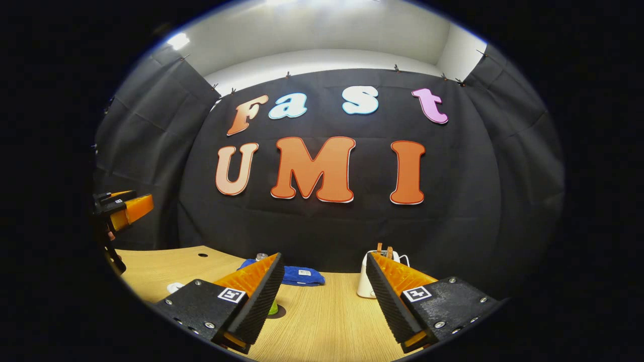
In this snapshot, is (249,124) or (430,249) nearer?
(430,249)

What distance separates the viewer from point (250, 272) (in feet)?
0.319

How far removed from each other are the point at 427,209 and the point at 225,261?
895mm

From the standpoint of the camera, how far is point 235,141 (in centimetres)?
79.5

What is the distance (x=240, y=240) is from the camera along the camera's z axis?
2.131ft

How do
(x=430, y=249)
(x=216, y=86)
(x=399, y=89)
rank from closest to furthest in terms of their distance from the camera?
(x=430, y=249), (x=399, y=89), (x=216, y=86)

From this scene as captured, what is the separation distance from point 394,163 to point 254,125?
753 mm

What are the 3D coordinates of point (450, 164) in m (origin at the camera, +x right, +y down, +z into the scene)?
(0.533, -0.098, 0.518)

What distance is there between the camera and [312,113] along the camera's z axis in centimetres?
74.1

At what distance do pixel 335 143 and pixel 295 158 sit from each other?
0.602 feet

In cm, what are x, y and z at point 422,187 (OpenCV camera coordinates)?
(37.9, 1.1, 53.2)

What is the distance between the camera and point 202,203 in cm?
72.6

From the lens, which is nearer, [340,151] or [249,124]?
[340,151]

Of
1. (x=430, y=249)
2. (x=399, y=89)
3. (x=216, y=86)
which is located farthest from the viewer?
(x=216, y=86)

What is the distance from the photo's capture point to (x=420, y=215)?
0.518 m

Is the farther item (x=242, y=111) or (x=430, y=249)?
(x=242, y=111)

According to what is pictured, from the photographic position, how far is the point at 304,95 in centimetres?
79.8

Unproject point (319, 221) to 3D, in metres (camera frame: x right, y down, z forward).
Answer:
(-0.013, 0.160, 0.603)

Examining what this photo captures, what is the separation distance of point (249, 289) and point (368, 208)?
1.780 feet

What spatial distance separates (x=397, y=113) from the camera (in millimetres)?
638

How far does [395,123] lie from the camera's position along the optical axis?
2.045 ft

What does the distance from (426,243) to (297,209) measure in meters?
0.538

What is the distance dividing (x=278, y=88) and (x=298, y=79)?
5.91 inches
